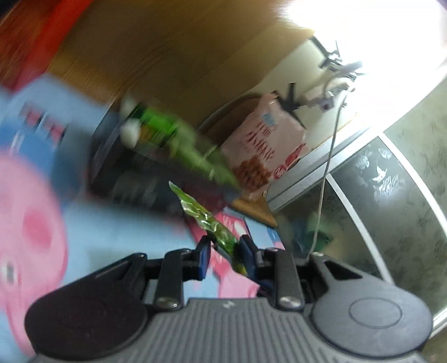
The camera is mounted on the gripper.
[request] How much distance separates the camera from the green wrapper @ (207, 220) in cm?
[reply] 15.8 cm
[request] Distance from the green wrapper @ (207, 220) to the spot at pixel (359, 165) in cm?
[reply] 69.7 cm
[request] Quick check: how far is the spot at pixel (279, 113) from the spot at pixel (154, 24) in cm?
[reply] 33.5 cm
